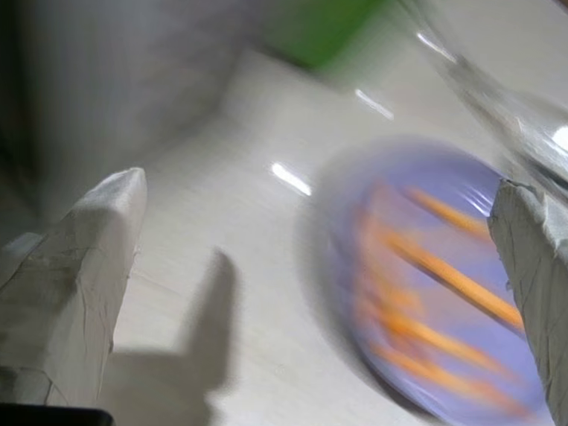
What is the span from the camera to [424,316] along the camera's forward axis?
298 millimetres

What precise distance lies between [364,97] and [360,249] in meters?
0.134

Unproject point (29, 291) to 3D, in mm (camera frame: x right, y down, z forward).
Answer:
(-43, 13, 80)

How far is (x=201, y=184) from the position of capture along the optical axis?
289 millimetres

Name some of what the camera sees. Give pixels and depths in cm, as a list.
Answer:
- blurred green tray (334, 14): 39.7 cm
- plate (438, 297): 31.0 cm

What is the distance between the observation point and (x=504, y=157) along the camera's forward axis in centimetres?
40.8

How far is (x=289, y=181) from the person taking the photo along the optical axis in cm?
31.3

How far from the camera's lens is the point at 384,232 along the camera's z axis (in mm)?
316

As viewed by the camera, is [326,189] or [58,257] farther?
[326,189]

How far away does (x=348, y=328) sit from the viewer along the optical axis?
0.278m

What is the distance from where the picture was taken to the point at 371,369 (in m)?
0.272

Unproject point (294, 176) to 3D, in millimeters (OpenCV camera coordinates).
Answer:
(6, -24, 316)

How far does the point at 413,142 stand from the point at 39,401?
347 millimetres

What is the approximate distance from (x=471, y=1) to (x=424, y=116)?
19.2 cm

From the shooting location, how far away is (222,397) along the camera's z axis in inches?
9.39

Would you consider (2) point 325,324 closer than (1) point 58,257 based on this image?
No

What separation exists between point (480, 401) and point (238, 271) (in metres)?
0.165

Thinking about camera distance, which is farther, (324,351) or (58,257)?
(324,351)
